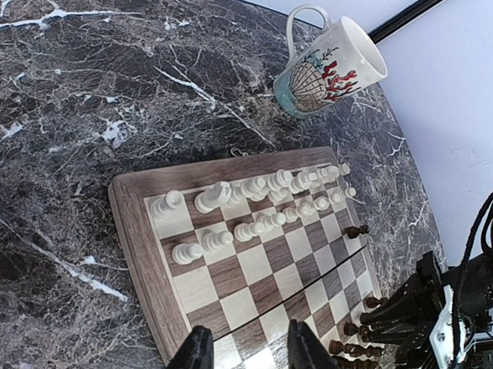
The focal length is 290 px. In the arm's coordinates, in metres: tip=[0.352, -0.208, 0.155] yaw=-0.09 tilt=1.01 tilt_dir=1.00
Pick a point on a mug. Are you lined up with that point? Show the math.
Mug: pixel (341, 63)
Spot straight below the gripper: (147, 318)
Error right in the image ≈ 0.152 m
Error up in the image ≈ 0.259 m
Image right, in the arm's axes = (cos(yaw), sin(yaw)) = (cos(-0.09), sin(-0.09)) = (0.996, -0.090)
Image up, in the arm's axes = (-sin(yaw), cos(yaw)) = (0.090, 0.996)
Move = error right × image right + error up × image up = 0.152 × (0.996, -0.090) + 0.259 × (0.090, 0.996) = (0.175, 0.244) m
Target = tip + move = (0.352, -0.208) + (0.175, 0.244) = (0.527, 0.036) m
Distance to move = √(0.175² + 0.244²) = 0.300 m
Lined up (within 0.02 m)? 0.300 ≥ 0.02, so no
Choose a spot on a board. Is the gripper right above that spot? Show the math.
Board: pixel (303, 272)
Spot straight below the gripper: (147, 318)
Error right in the image ≈ 0.152 m
Error up in the image ≈ 0.044 m
Image right, in the arm's axes = (cos(yaw), sin(yaw)) = (cos(-0.09), sin(-0.09)) = (0.996, -0.090)
Image up, in the arm's axes = (-sin(yaw), cos(yaw)) = (0.090, 0.996)
Move = error right × image right + error up × image up = 0.152 × (0.996, -0.090) + 0.044 × (0.090, 0.996) = (0.155, 0.030) m
Target = tip + move = (0.352, -0.208) + (0.155, 0.030) = (0.507, -0.178) m
Distance to move = √(0.155² + 0.030²) = 0.158 m
Lined up (within 0.02 m)? 0.158 ≥ 0.02, so no
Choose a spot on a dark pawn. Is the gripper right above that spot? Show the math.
Dark pawn: pixel (353, 232)
Spot straight below the gripper: (147, 318)
Error right in the image ≈ 0.238 m
Error up in the image ≈ 0.095 m
Image right, in the arm's axes = (cos(yaw), sin(yaw)) = (cos(-0.09), sin(-0.09)) = (0.996, -0.090)
Image up, in the arm's axes = (-sin(yaw), cos(yaw)) = (0.090, 0.996)
Move = error right × image right + error up × image up = 0.238 × (0.996, -0.090) + 0.095 × (0.090, 0.996) = (0.246, 0.073) m
Target = tip + move = (0.352, -0.208) + (0.246, 0.073) = (0.598, -0.135) m
Distance to move = √(0.246² + 0.073²) = 0.257 m
Lined up (within 0.02 m)? 0.257 ≥ 0.02, so no
